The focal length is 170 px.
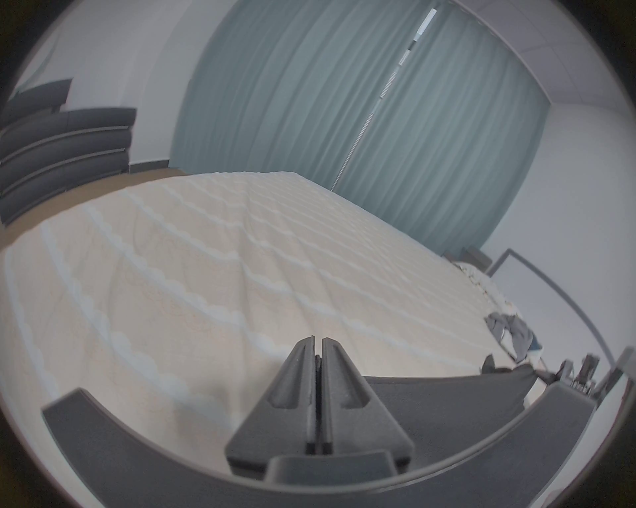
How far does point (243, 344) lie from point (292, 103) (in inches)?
61.57

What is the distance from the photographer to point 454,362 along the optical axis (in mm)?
229

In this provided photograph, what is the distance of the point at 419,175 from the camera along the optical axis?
3.891 feet

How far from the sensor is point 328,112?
3.520 feet

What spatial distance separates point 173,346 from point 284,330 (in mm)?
104

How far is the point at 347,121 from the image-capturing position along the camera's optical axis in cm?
108.9

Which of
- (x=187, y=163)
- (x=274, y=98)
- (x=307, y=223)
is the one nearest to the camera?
(x=307, y=223)

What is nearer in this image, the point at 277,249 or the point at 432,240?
the point at 277,249

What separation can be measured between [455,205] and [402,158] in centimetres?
66.5

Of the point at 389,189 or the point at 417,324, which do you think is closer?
the point at 417,324

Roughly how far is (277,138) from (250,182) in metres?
0.982

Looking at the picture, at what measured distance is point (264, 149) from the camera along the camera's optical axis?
1260mm

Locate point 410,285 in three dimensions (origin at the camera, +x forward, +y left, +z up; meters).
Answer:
(0.419, -0.247, -0.083)

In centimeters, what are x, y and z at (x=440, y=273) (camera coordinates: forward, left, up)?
(72.4, -59.4, -9.2)

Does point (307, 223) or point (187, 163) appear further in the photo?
point (187, 163)

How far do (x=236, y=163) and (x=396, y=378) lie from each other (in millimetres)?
1717

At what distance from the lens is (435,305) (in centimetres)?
39.0

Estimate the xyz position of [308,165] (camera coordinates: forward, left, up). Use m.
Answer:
(1.275, 0.067, 0.703)

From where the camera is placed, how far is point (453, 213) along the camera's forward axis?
50.86 inches

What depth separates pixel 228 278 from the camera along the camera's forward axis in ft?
0.617

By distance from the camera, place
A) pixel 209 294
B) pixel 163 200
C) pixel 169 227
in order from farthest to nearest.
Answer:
pixel 163 200 → pixel 169 227 → pixel 209 294

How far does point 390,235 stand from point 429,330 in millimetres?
603

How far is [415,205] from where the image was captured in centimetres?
130.7
